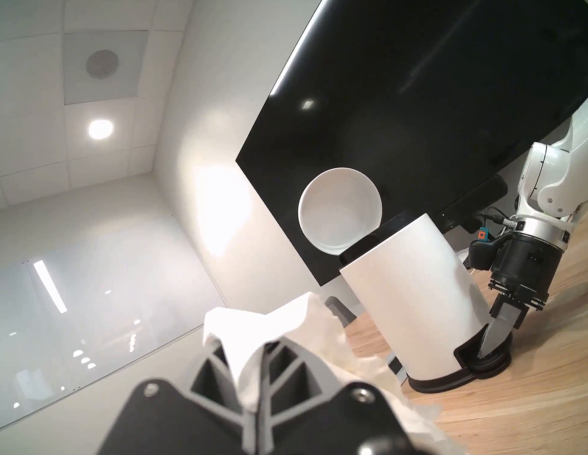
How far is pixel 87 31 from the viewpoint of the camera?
62.51 inches

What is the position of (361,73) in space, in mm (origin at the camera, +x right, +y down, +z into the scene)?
(267, -598, 1157)

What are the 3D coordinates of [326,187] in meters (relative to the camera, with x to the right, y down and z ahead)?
(0.067, -0.081, 0.603)

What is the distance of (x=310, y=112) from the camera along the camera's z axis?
4.500 feet

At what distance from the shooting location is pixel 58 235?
92.38 inches

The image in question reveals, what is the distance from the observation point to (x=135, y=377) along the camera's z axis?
2094mm

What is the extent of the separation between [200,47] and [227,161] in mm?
832

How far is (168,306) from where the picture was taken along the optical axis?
8.319 feet

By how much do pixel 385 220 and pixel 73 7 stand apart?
212.3 cm

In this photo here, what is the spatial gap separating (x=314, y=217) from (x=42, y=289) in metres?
2.62

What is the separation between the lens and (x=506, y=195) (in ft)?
3.44

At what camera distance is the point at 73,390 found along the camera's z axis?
1.81 m

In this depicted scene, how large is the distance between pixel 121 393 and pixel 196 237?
1539 millimetres

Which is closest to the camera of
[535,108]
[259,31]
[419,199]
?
[535,108]

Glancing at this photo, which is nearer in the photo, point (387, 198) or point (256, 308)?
point (387, 198)

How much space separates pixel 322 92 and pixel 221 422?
1395mm

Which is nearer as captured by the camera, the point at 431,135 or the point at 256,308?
the point at 431,135

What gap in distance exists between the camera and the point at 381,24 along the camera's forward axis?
103.7cm

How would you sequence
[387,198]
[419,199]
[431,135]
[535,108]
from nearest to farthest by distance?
[535,108] → [431,135] → [419,199] → [387,198]

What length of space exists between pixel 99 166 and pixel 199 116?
1244 millimetres

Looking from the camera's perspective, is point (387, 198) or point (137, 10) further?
point (137, 10)

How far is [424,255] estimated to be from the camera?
39.8 cm

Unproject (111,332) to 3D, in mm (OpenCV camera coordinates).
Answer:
(-1510, 868, 2171)
